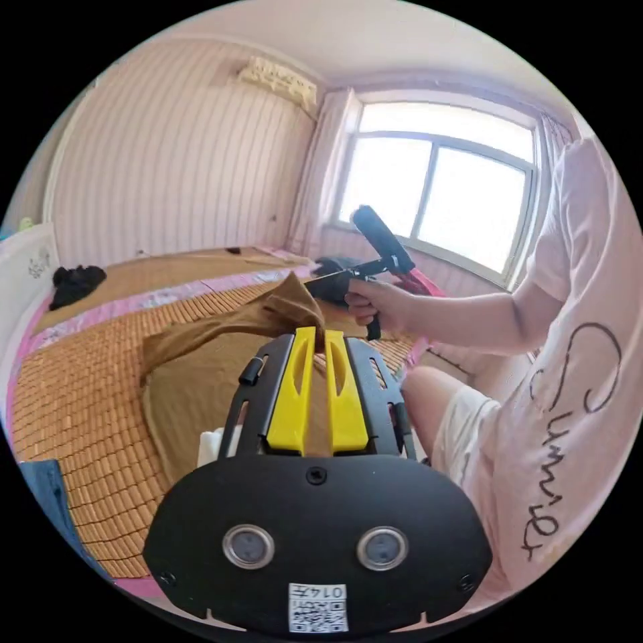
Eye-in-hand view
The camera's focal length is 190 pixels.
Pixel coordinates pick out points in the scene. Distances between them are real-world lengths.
What's the distance between the point at (180, 250) and the point at (200, 195)?
0.51 metres.

depth of the point at (269, 187)
1.61 metres.

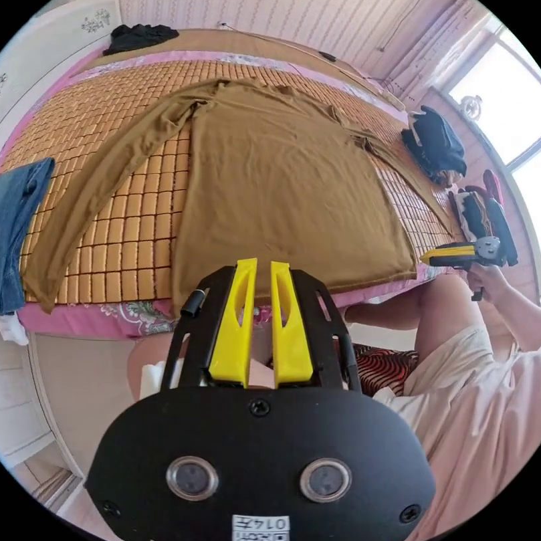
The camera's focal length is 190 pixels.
What's the distance between the point at (433, 318) and the point at (142, 179)?
0.66 metres.

depth of the point at (383, 231)
0.34 metres.

